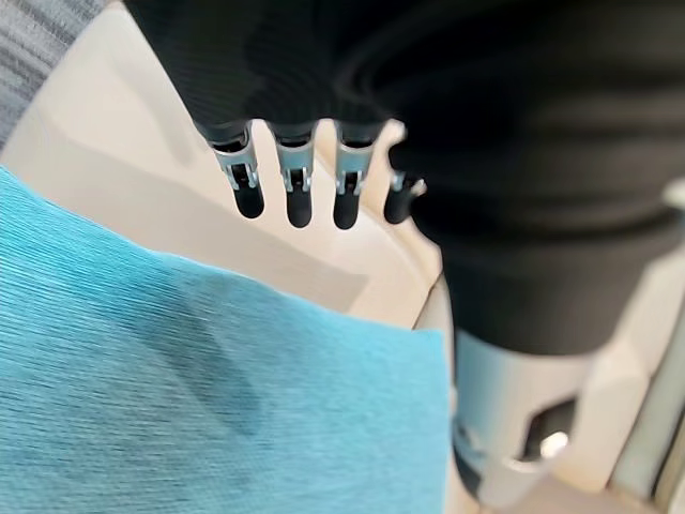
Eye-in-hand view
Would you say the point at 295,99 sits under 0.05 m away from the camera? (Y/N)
N
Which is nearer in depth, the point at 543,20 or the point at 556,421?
the point at 543,20
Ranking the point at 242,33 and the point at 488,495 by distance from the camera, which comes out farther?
the point at 488,495
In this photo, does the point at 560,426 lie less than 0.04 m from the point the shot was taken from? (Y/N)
N
